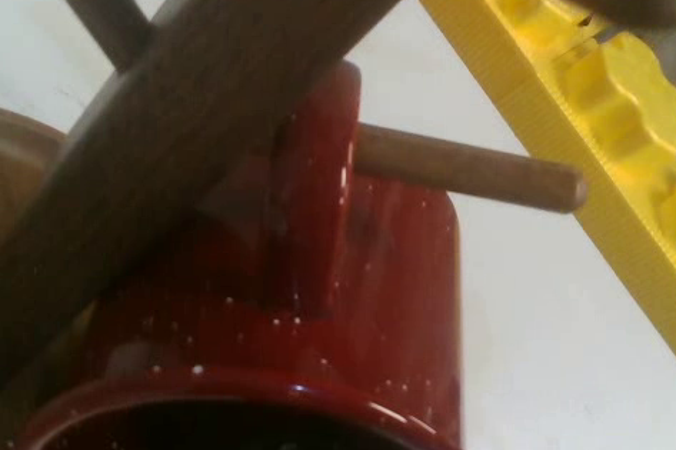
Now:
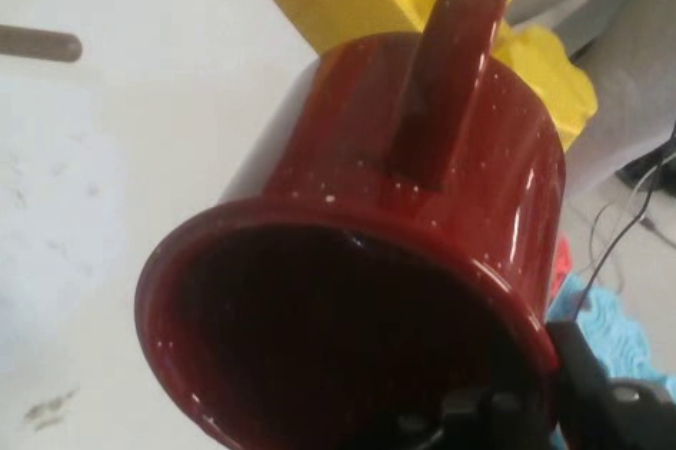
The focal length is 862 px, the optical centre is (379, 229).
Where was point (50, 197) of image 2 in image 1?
hidden
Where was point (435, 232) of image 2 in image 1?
moved
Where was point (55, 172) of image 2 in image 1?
hidden
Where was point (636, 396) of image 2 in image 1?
on the gripper
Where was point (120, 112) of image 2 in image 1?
hidden
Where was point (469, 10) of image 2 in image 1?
moved
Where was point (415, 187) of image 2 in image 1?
moved
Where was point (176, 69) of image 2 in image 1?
hidden
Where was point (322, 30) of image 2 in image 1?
hidden
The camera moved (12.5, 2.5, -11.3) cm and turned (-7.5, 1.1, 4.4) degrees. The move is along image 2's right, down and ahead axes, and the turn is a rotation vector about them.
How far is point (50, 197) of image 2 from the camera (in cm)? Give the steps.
In image 1: hidden, so can't triangulate
Estimated depth ≈ 41.9 cm
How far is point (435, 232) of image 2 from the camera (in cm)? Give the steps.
In image 1: it moved, so can't triangulate
Estimated depth ≈ 15.0 cm
